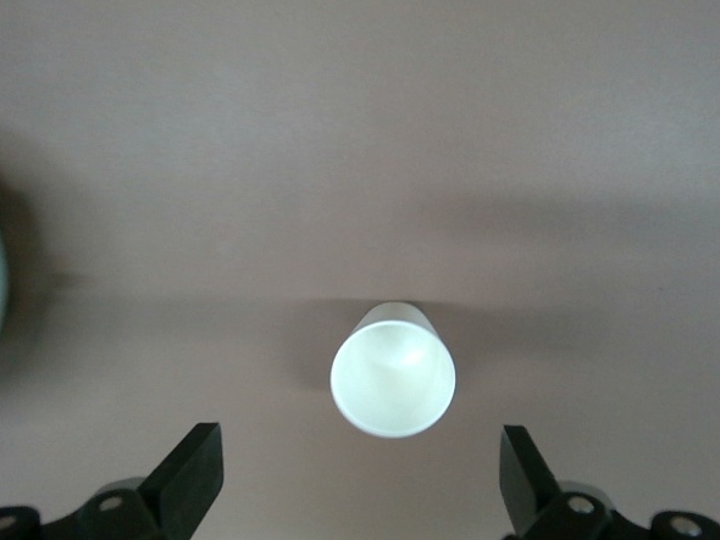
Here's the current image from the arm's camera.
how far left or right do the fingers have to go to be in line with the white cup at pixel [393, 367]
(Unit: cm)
1.2cm to the right
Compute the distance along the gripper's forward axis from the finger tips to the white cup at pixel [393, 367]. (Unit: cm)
21.1cm
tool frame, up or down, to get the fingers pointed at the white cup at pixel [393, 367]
down
